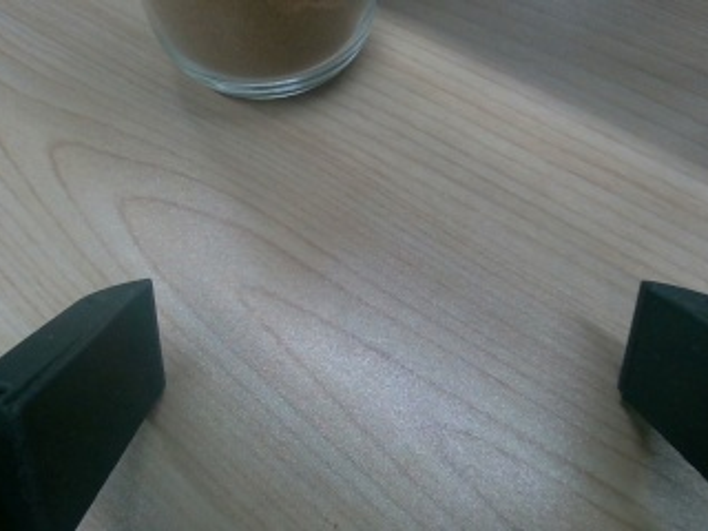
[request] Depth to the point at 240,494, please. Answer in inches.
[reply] About 2.7 in.
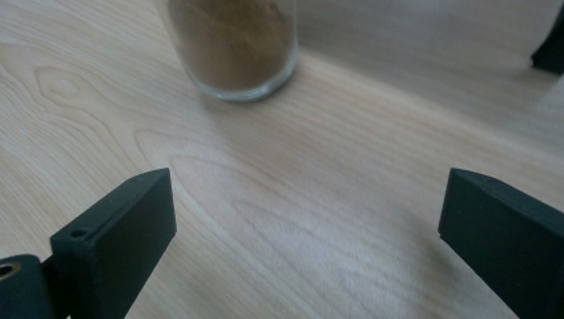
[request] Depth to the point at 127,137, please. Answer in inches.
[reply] About 4.6 in.
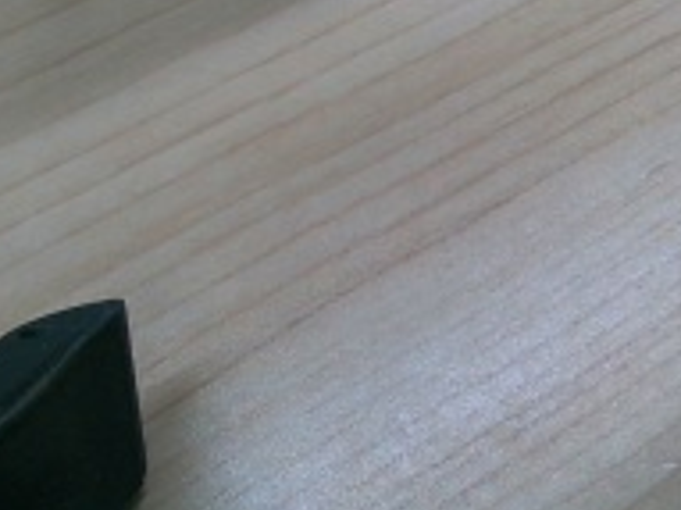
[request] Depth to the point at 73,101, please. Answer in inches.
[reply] About 5.5 in.
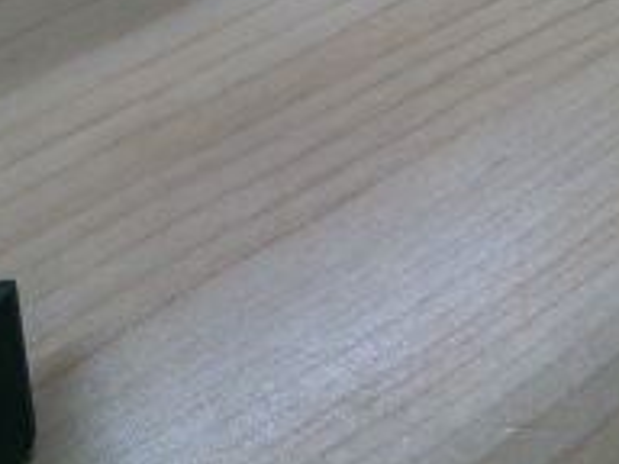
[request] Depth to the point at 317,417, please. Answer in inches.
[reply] About 4.3 in.
